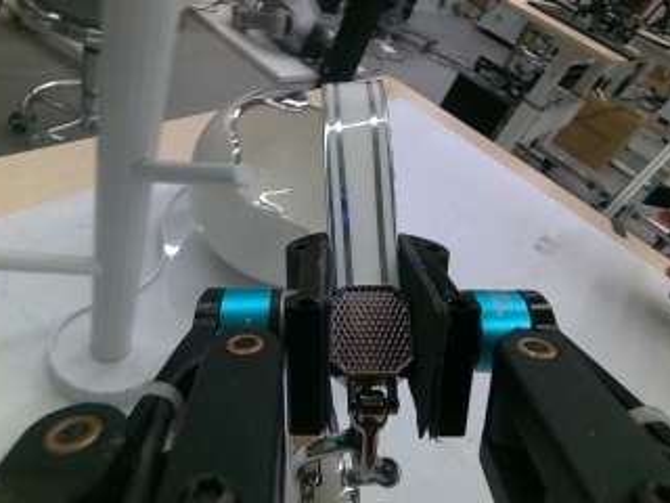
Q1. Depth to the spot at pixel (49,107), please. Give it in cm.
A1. 130.5 cm

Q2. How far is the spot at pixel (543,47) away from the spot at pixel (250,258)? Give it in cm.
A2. 452.1 cm

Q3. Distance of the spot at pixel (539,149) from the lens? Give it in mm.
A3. 2679 mm

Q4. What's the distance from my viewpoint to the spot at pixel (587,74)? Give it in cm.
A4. 244.5 cm

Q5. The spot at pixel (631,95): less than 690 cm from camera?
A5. Yes

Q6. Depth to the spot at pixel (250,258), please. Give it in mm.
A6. 264 mm

